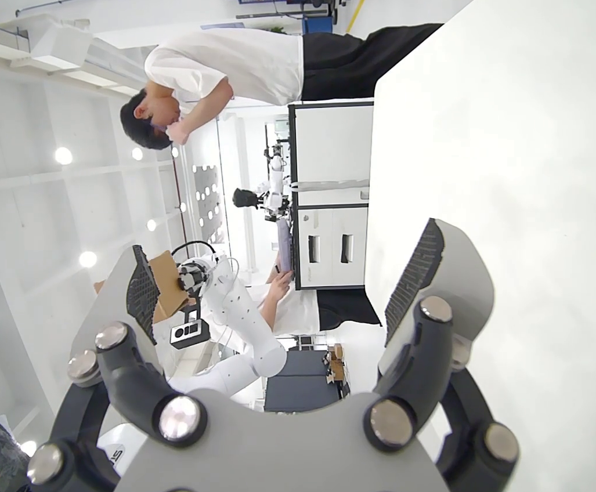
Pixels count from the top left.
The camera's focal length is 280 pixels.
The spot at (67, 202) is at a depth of 606 centimeters.
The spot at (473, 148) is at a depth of 32 centimeters.
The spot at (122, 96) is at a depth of 695 centimeters.
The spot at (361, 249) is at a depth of 112 centimeters.
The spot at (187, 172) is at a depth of 728 centimeters.
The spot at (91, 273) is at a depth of 661 centimeters.
